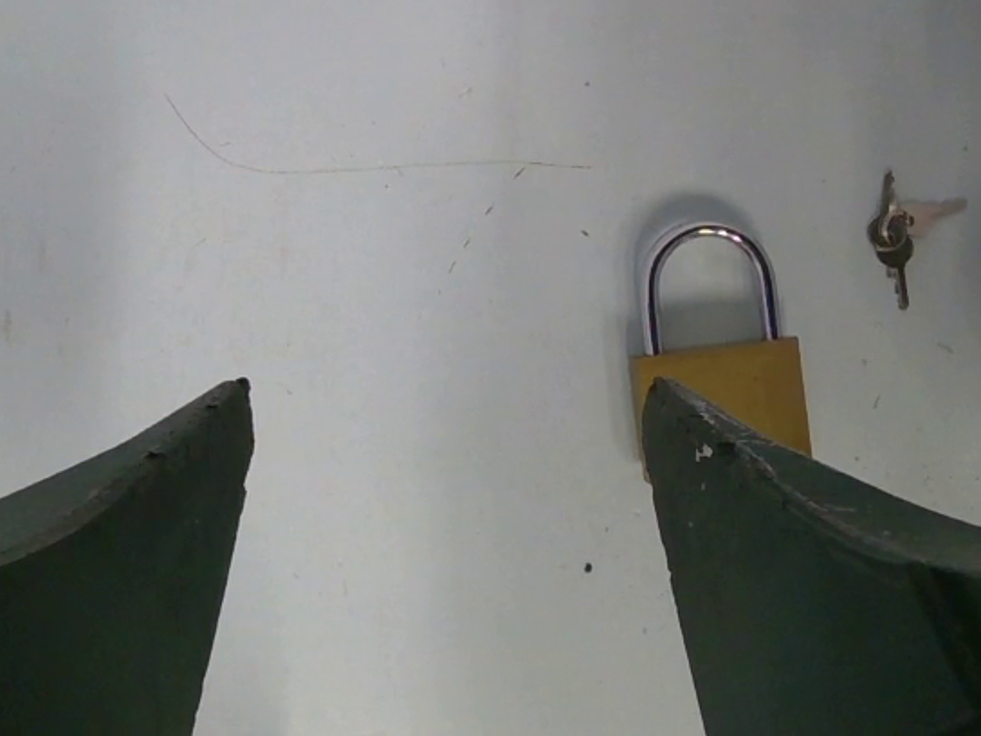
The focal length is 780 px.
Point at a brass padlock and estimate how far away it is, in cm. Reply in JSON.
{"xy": [743, 376], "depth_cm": 29.8}
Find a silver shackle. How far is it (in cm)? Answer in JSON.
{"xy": [689, 231], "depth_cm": 30.9}
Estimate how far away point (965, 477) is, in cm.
32.3
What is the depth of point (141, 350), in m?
0.298
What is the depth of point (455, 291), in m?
0.306
